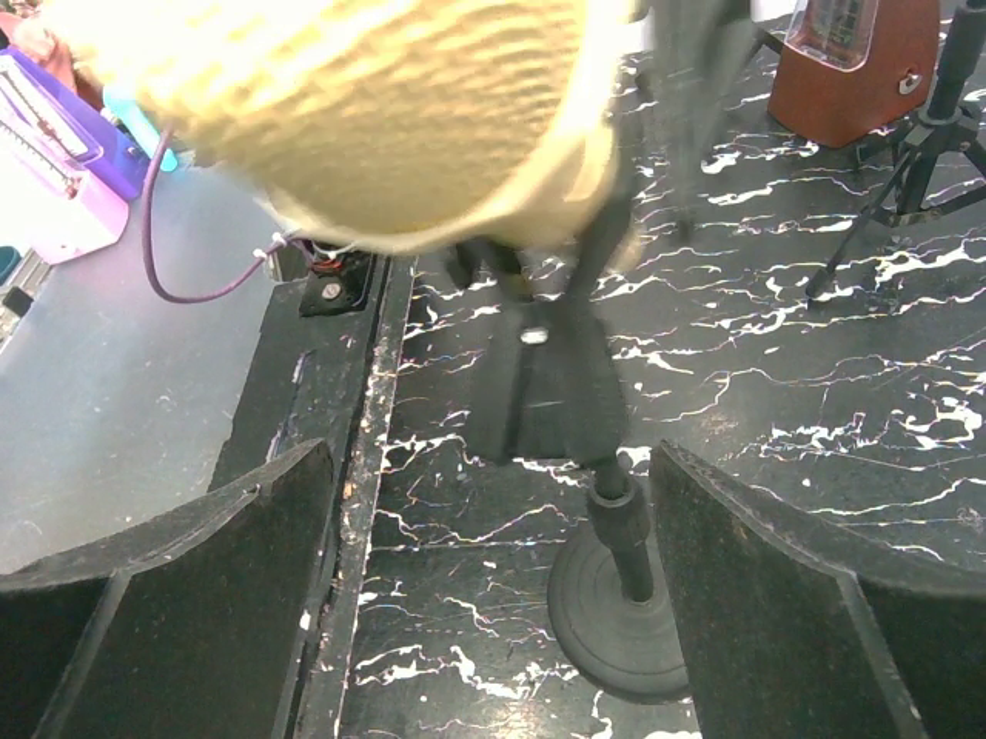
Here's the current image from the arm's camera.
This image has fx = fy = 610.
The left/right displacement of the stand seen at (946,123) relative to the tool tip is 28.1 cm right.
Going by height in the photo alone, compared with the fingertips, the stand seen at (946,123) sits higher.
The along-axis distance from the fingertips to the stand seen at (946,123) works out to 27.7 cm.
